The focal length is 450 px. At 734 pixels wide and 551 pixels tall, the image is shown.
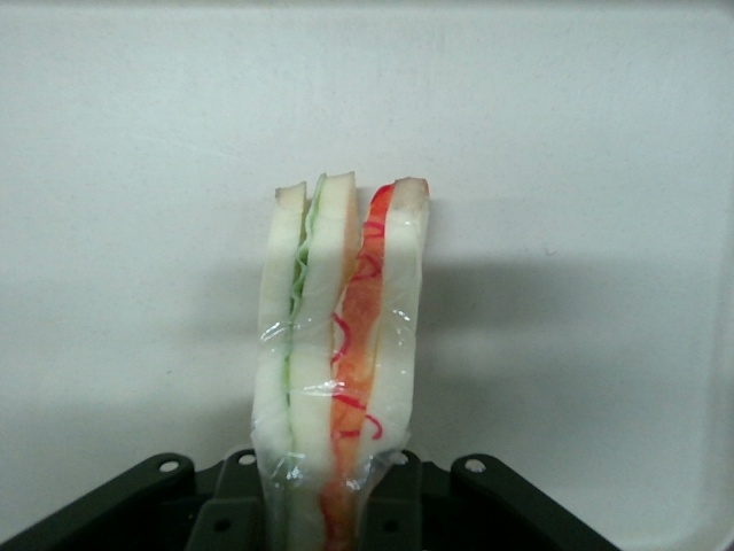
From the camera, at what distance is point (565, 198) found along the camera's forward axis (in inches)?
7.61

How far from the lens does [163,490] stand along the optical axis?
0.098m

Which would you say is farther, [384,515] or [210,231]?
[210,231]

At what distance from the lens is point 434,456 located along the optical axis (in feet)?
0.678

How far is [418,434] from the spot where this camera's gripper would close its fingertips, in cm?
5.6

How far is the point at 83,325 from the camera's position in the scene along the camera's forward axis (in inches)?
7.36

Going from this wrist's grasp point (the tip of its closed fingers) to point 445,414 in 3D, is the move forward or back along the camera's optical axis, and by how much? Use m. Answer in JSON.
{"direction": "forward", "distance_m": 0.040}

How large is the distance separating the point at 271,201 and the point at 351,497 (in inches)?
4.86

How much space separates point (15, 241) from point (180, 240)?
0.065 metres

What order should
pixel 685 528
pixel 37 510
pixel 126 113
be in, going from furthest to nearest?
pixel 685 528 → pixel 37 510 → pixel 126 113

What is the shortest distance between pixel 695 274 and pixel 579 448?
0.097 m

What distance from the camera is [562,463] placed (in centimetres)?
21.2

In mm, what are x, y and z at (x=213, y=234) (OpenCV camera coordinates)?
(-65, -19, 185)

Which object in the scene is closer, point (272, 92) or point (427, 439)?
point (272, 92)

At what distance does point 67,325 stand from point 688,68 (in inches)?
11.23

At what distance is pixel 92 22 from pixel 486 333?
0.202 meters

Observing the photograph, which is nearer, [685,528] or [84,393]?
[84,393]

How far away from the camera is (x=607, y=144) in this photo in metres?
0.191

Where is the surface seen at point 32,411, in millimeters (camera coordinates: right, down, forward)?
(-146, 56, 191)

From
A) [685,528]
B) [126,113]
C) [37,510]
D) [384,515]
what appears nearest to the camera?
[384,515]

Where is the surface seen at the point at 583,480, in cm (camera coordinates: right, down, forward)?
(10.3, 9.6, 21.5)

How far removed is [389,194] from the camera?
0.143 meters

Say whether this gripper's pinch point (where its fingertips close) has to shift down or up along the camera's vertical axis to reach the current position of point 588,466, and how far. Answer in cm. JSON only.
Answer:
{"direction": "down", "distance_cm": 3.7}

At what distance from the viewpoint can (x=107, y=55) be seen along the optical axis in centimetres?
17.1

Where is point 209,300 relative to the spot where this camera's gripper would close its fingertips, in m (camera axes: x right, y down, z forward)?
(-0.056, -0.044, 0.026)

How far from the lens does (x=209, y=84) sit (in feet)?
0.577

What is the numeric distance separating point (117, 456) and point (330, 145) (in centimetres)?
16.6
